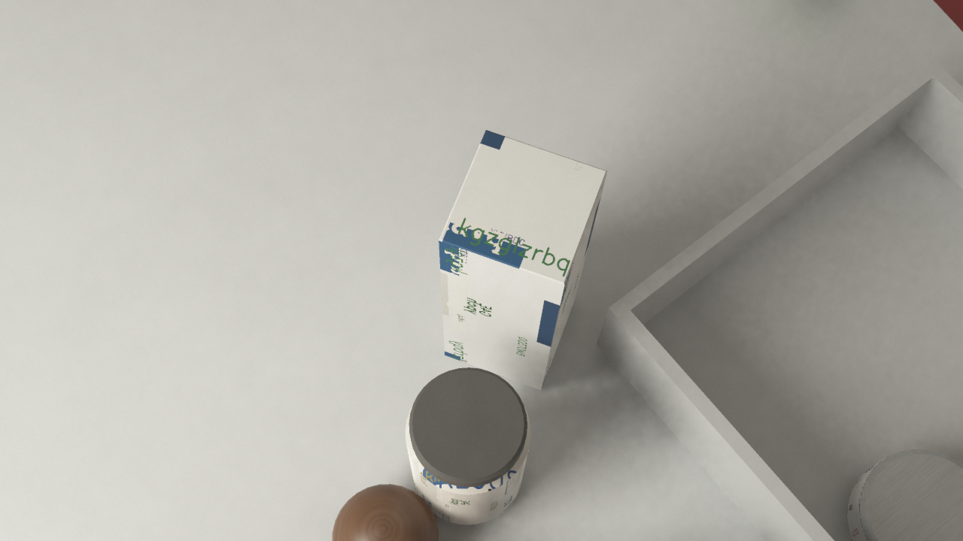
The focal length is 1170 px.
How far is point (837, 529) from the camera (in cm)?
76.9
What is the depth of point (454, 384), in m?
0.670
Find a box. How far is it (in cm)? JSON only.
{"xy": [515, 256], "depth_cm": 61.9}
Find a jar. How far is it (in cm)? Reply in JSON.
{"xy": [468, 445], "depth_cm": 65.7}
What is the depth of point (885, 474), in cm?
74.7
